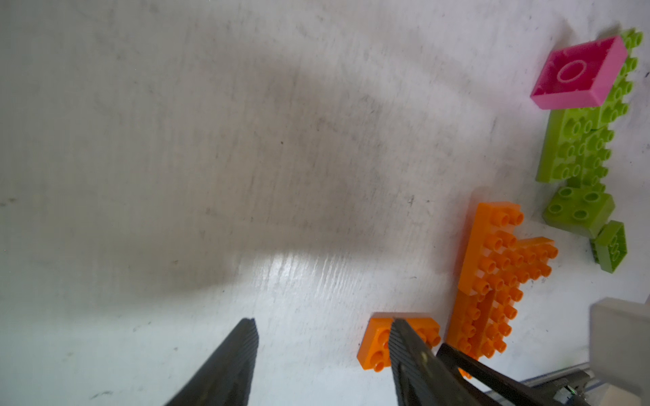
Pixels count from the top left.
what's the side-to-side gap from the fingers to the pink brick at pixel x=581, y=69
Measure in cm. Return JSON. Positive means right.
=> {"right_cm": 16.3}
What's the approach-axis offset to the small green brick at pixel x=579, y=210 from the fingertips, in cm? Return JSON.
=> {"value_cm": 10.1}
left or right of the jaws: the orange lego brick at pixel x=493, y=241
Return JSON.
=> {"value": "right"}
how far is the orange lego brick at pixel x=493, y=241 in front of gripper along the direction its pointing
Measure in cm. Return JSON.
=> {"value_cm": 6.2}
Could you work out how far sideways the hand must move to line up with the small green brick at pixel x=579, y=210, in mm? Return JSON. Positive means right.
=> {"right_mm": 211}
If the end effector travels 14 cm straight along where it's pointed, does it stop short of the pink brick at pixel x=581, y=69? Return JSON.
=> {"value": false}
